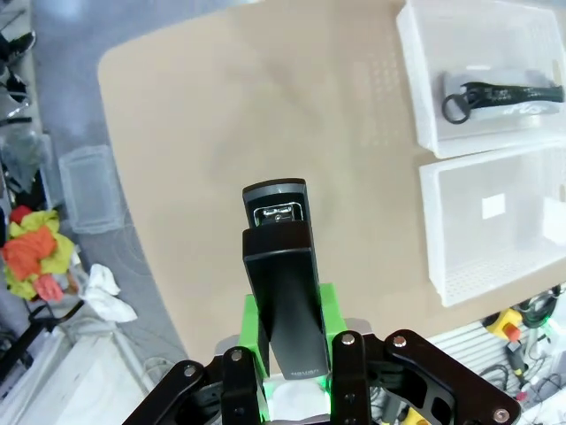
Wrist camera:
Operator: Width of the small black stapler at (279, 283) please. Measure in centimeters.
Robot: About 2.6 centimeters
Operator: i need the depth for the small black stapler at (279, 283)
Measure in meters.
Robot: About 0.122 meters
